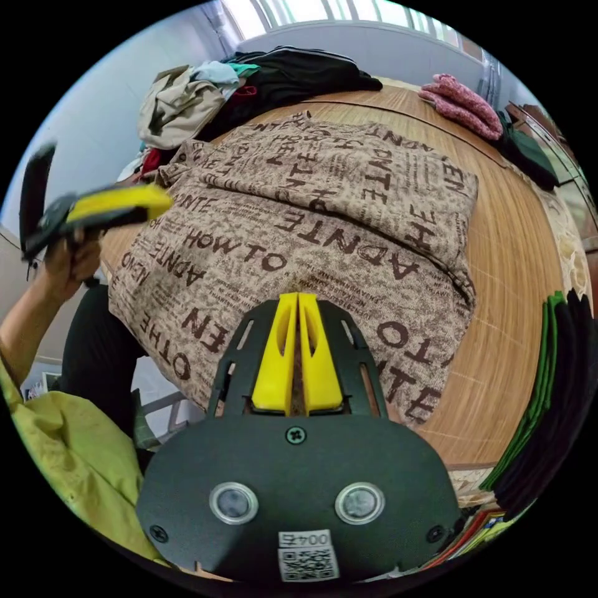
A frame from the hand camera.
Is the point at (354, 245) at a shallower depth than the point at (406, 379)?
nope
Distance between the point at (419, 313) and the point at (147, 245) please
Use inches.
About 19.1 in.
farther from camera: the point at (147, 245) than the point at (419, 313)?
yep
